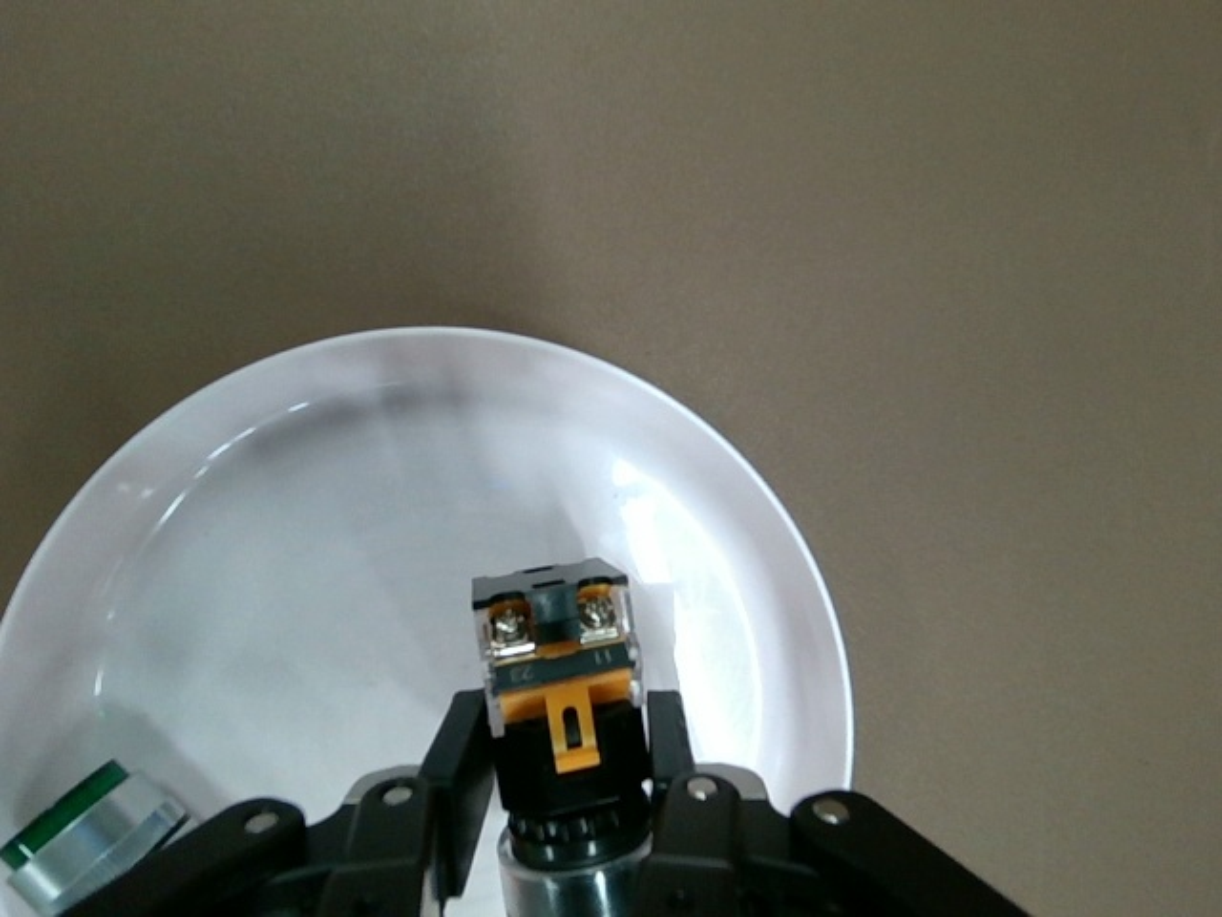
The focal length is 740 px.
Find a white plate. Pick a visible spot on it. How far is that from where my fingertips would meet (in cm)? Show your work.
Where the fingertips would meet: pixel (567, 730), depth ≈ 16.4 cm
White plate: pixel (239, 616), depth ≈ 16.4 cm
Forward = object depth - fingertip depth = 16.4 - 16.4 = 0.0 cm
Right of the fingertips ≈ -7.3 cm
Down from the fingertips ≈ -2.5 cm
Total distance = sqrt(forward^2 + right^2 + down^2) = sqrt(0.0^2 + (-7.3)^2 + (-2.5)^2) = 7.7 cm
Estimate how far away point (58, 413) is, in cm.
16.3
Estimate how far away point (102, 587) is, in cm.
15.8
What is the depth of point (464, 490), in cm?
17.0
